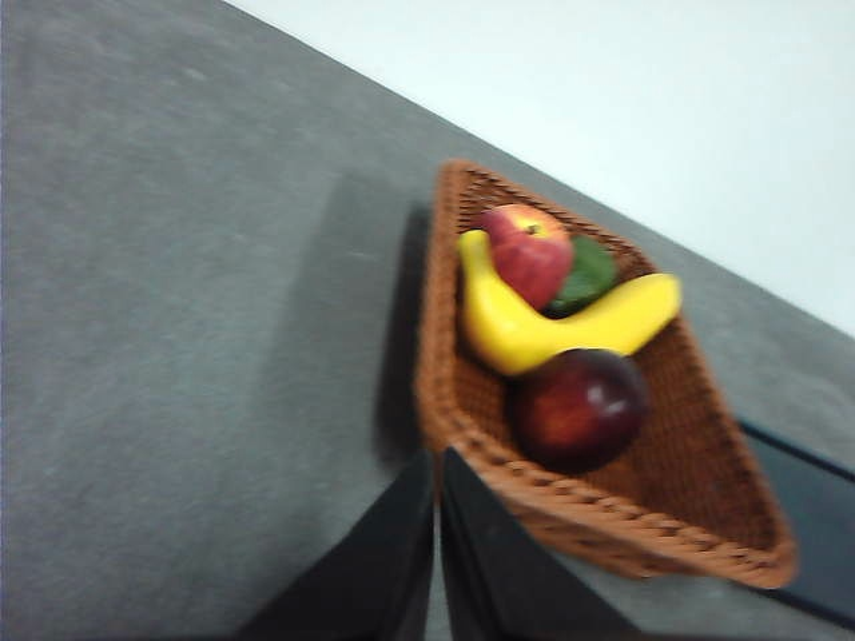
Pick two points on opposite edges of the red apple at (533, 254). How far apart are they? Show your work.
Physical size ≈ 6.5 cm
Opposite edges: (487, 211), (563, 282)
Apparent size = √((563 - 487)² + (282 - 211)²) = 104 px
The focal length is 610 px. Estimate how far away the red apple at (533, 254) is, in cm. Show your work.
Distance from the camera = focal length × physical size / apparent size = 610 × 6.5 / 104 = 38.1 cm
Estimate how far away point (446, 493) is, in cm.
10.4
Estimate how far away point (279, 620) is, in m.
0.070
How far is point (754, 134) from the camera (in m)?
0.708
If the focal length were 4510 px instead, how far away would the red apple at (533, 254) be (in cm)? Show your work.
Distance from the camera = focal length × physical size / apparent size = 4510 × 6.5 / 104 = 281.9 cm
